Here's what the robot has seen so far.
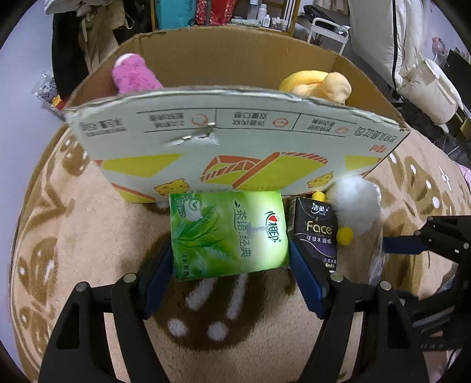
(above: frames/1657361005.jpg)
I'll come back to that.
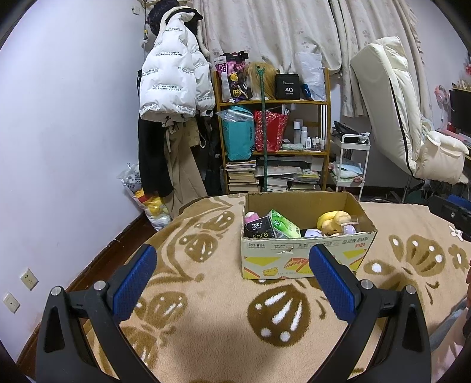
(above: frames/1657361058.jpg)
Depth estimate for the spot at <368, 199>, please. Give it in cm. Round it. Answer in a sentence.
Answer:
It's 123 cm away.
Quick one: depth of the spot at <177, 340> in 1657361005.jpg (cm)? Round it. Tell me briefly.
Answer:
Around 11 cm.
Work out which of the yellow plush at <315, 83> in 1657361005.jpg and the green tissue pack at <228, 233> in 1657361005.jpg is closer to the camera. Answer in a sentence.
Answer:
The green tissue pack is in front.
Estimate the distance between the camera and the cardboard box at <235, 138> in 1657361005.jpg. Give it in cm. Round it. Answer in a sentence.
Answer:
It's about 9 cm away.
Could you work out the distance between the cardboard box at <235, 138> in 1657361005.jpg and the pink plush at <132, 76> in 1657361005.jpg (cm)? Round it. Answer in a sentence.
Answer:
I'd say 9 cm.
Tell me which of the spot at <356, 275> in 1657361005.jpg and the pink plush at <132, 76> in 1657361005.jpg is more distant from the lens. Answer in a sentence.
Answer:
The spot at <356, 275> in 1657361005.jpg is deeper.
